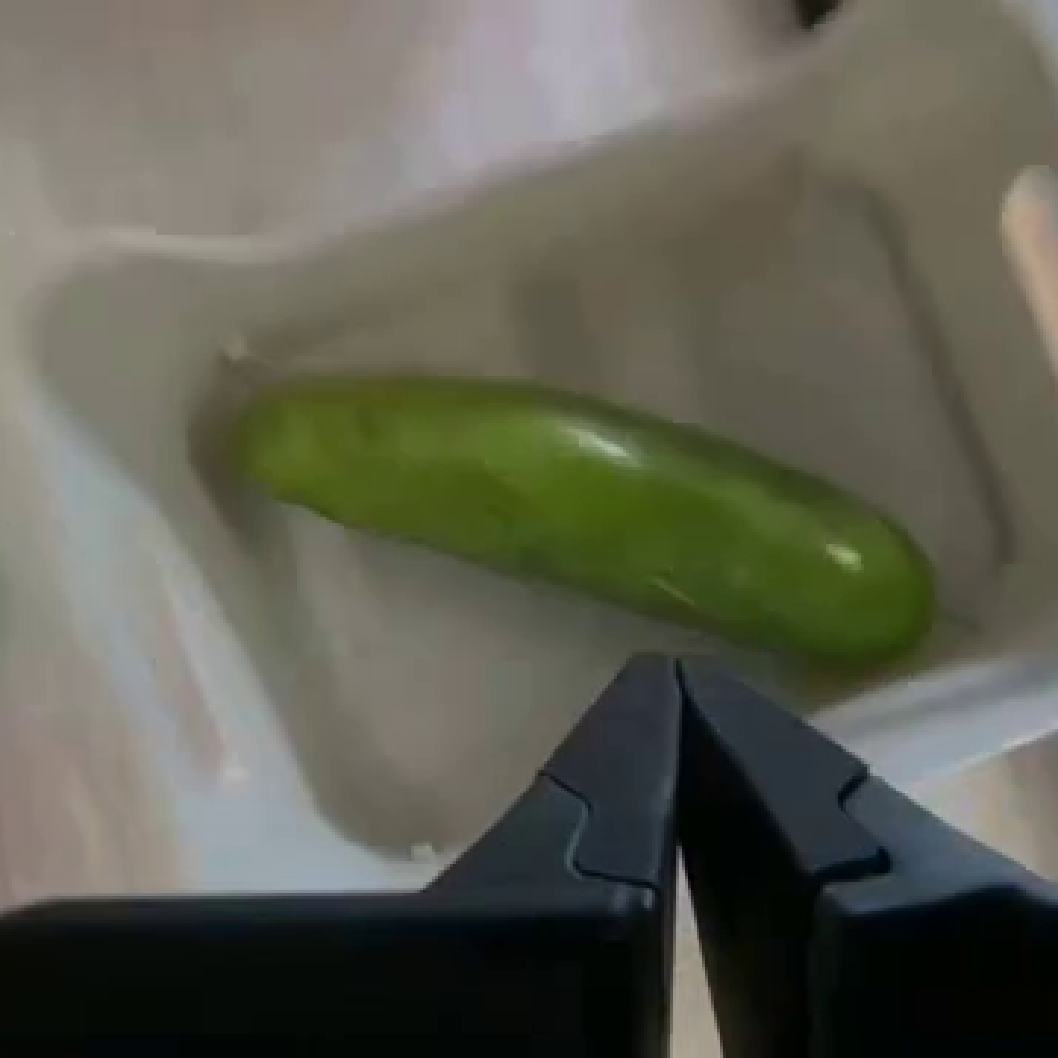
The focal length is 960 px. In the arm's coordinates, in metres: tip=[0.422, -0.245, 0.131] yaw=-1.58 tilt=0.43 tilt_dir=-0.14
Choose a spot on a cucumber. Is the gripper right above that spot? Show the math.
Cucumber: at (586, 515)
Going straight down, the gripper lands at: (608, 643)
Offset right in the picture: about -0.008 m
Offset up in the picture: about 0.028 m
Picture right, in the arm's axes = (cos(yaw), sin(yaw)) = (cos(-1.58), sin(-1.58)) = (-0.009, -1.000)
Picture up, in the arm's axes = (-sin(yaw), cos(yaw)) = (1.000, -0.009)
Move = offset right * picture right + offset up * picture up = -0.008 * (-0.009, -1.000) + 0.028 * (1.000, -0.009) = (0.028, 0.008) m
Goal = tip + move = (0.422, -0.245) + (0.028, 0.008) = (0.450, -0.237) m
Distance to move = sqrt(0.028^2 + 0.008^2) = 0.029 m
Lined up (within 0.02 m)? 0.029 >= 0.02, so no
